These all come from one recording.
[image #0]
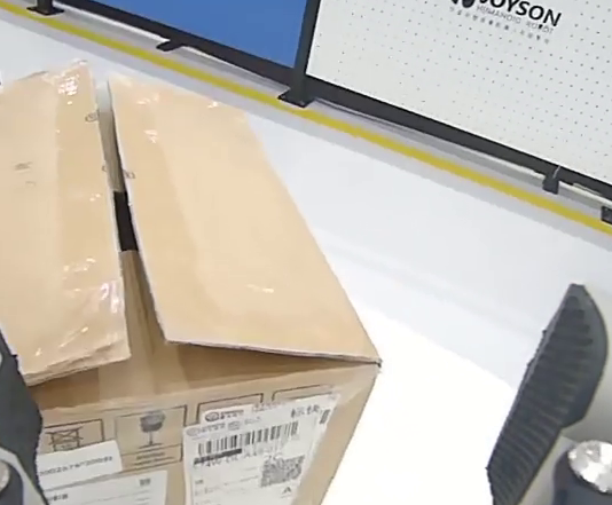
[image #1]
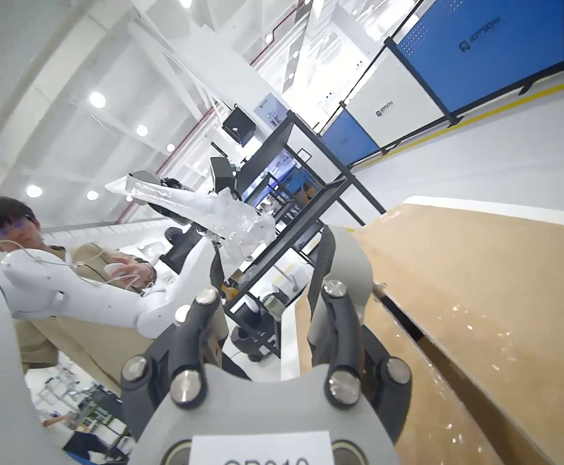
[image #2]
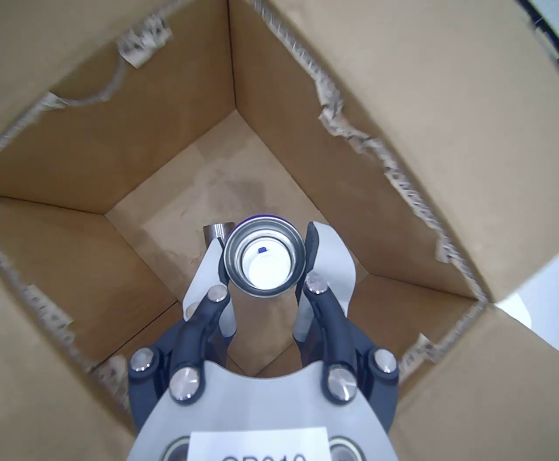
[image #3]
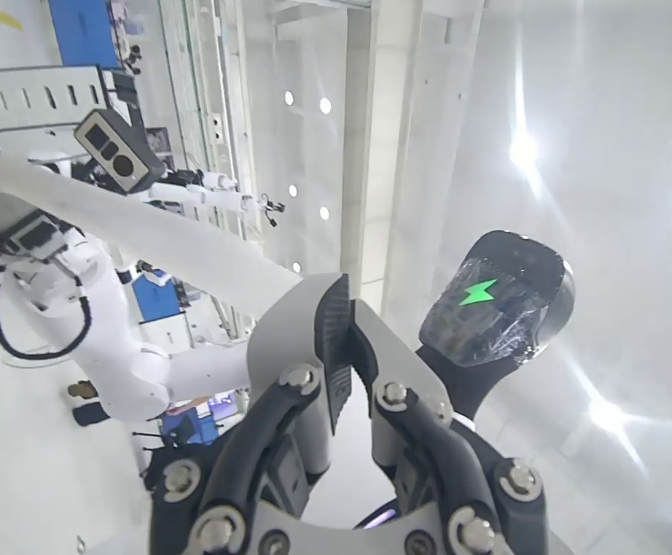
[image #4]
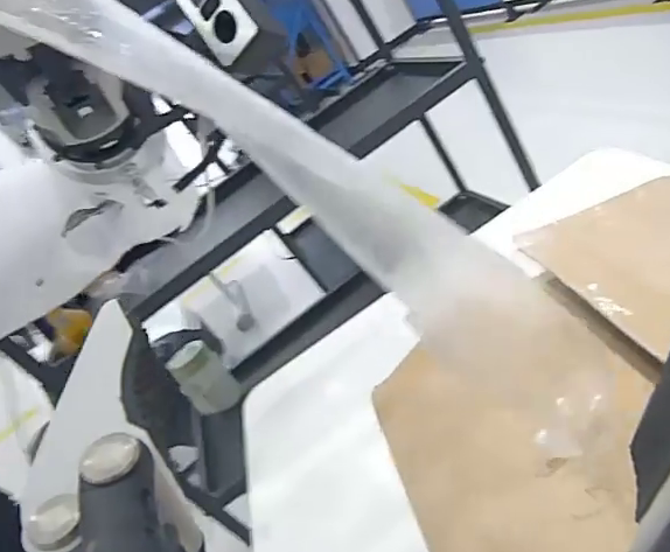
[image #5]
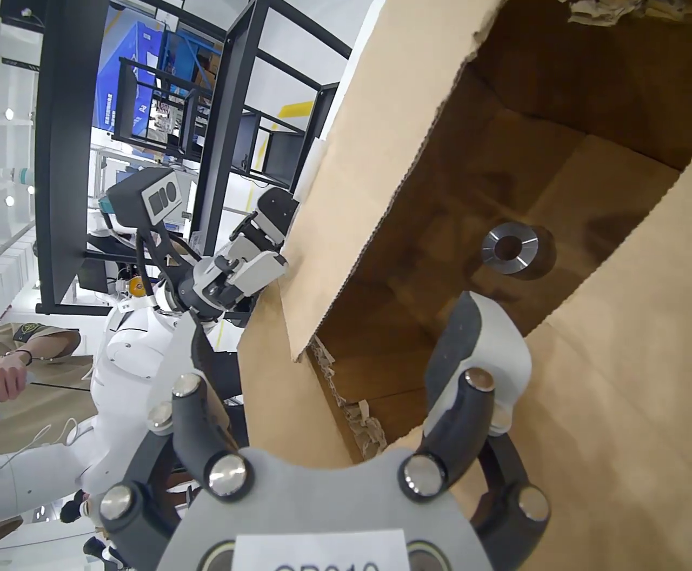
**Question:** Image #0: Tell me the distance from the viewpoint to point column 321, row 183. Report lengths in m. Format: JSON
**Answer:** {"result_m": 1.94}

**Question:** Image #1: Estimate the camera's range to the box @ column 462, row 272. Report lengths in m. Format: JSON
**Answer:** {"result_m": 0.15}

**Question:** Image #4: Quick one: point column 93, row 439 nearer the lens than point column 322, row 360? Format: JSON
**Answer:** {"result": true}

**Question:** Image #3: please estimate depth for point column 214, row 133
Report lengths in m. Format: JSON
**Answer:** {"result_m": 7.45}

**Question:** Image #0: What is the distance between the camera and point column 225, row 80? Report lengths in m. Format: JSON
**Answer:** {"result_m": 2.43}

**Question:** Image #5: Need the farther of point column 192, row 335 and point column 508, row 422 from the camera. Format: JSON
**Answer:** {"result": "point column 192, row 335"}

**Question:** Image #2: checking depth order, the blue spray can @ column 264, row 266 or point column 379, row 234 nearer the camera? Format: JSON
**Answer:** {"result": "blue spray can @ column 264, row 266"}

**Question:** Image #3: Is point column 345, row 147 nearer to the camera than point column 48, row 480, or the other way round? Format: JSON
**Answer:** {"result": "point column 48, row 480"}

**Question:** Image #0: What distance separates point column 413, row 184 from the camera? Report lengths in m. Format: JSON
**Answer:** {"result_m": 2.07}

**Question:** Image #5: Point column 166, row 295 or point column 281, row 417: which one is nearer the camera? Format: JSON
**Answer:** {"result": "point column 281, row 417"}

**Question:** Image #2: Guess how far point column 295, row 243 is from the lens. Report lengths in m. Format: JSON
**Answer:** {"result_m": 0.11}

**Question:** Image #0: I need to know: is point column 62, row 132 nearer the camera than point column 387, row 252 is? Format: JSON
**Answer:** {"result": true}

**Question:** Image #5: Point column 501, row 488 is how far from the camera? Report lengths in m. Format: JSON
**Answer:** {"result_m": 0.07}

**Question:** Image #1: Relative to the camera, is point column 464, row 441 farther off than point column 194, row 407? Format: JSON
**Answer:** {"result": true}

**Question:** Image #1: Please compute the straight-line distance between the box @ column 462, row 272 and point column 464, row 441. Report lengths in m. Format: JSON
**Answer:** {"result_m": 0.10}

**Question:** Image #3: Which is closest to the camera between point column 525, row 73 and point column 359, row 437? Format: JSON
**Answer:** {"result": "point column 359, row 437"}

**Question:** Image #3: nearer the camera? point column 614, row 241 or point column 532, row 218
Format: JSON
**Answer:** {"result": "point column 614, row 241"}

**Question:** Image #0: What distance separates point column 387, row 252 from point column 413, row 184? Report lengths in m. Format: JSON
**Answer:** {"result_m": 0.47}

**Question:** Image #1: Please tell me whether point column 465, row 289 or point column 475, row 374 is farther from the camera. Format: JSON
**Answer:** {"result": "point column 465, row 289"}

